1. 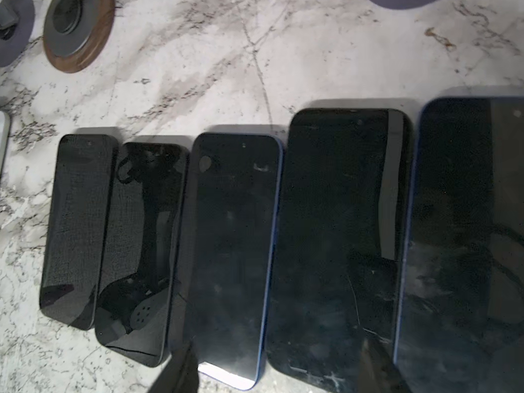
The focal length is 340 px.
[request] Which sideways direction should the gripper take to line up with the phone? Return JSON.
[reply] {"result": "right"}
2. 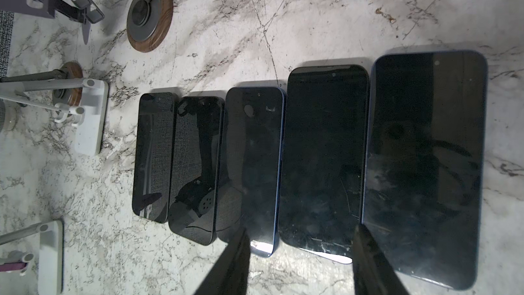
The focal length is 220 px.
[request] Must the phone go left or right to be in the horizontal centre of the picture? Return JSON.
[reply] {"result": "left"}
